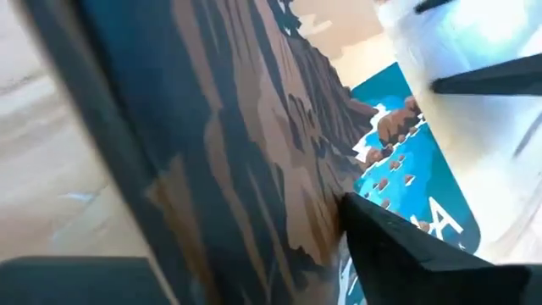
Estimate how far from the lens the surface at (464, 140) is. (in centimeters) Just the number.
15.8

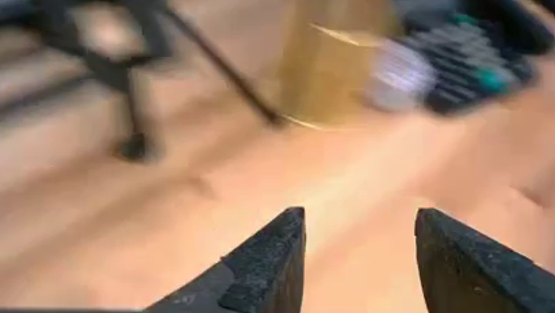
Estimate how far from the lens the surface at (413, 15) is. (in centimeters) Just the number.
44.8

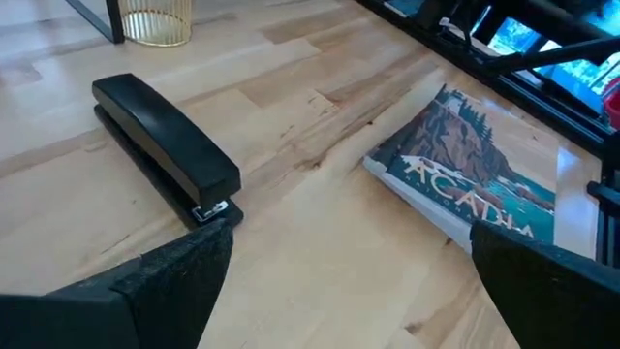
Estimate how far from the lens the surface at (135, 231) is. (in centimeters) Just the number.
21.6

